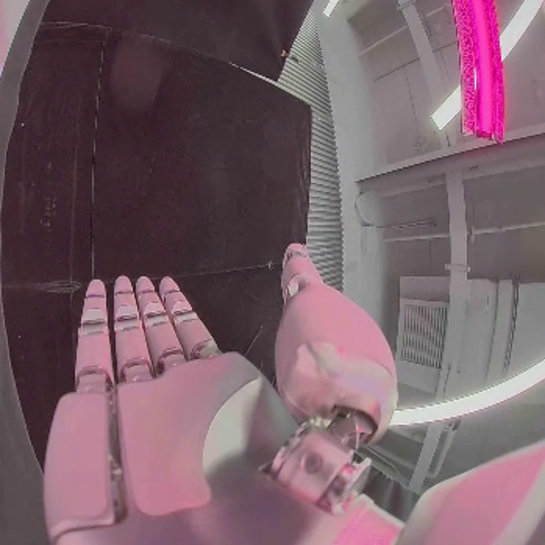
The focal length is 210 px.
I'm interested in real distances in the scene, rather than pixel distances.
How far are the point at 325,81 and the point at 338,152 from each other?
495 mm

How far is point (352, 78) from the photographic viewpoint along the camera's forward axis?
1.687 meters

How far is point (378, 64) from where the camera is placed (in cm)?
184.7

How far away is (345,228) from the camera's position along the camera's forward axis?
1449mm

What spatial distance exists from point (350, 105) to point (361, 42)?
44.78 inches

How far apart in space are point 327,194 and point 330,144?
12.64 inches

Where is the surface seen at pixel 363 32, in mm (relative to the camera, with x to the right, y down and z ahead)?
(1291, -2255, 1826)

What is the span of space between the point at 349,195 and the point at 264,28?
1058 millimetres

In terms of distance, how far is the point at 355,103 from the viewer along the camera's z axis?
65.72 inches

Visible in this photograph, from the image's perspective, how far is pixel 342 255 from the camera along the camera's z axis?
142.2 centimetres

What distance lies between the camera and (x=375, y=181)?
1634 mm

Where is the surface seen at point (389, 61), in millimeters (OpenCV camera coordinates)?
(1466, -1794, 1755)

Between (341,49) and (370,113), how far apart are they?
2.010 ft

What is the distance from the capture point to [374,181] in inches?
64.54

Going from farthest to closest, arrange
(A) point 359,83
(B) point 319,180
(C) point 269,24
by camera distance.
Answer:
(A) point 359,83
(B) point 319,180
(C) point 269,24

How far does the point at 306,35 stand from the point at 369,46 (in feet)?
3.956

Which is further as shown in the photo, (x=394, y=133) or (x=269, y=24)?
(x=394, y=133)

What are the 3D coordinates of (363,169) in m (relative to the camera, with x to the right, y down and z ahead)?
(0.800, -0.665, 1.657)

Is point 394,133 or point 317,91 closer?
point 317,91

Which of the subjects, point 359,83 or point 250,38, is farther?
point 359,83

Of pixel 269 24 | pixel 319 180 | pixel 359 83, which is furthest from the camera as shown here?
pixel 359 83

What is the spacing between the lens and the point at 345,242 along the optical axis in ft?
4.752

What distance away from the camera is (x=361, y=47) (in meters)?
1.901
